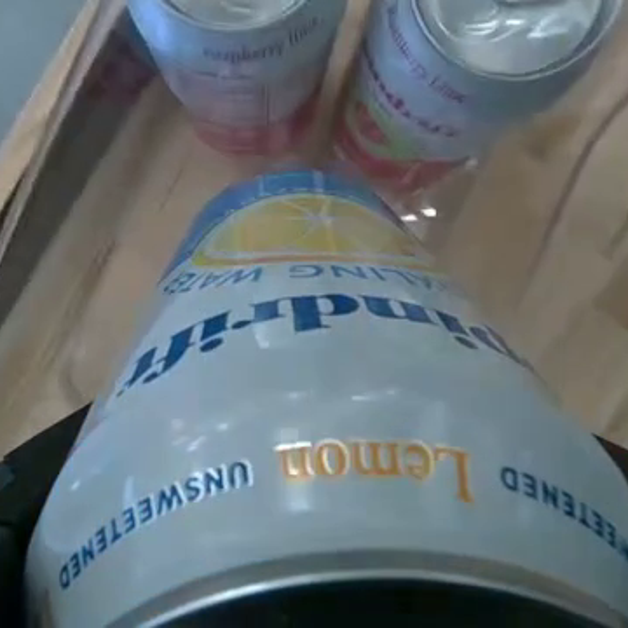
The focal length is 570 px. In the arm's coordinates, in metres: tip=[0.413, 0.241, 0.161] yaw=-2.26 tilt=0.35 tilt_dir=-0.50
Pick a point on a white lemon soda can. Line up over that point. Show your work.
White lemon soda can: at (325, 471)
Spot straight below the gripper: (310, 417)
Error right in the image ≈ 0.000 m
Error up in the image ≈ 0.005 m (measured parallel to the ground, though from here the point appears below the landing spot)
Image right, in the arm's axes = (cos(yaw), sin(yaw)) = (cos(-2.26), sin(-2.26)) = (-0.636, -0.772)
Image up, in the arm's axes = (-sin(yaw), cos(yaw)) = (0.772, -0.636)
Move = error right · image right + error up · image up = 0.000 · (-0.636, -0.772) + 0.005 · (0.772, -0.636) = (0.004, -0.003) m
Goal = tip + move = (0.413, 0.241) + (0.004, -0.003) = (0.417, 0.238) m
Length of the move = √(0.004² + (-0.003)²) = 0.005 m
Already lined up (within 0.02 m)? 0.005 < 0.02, so yes
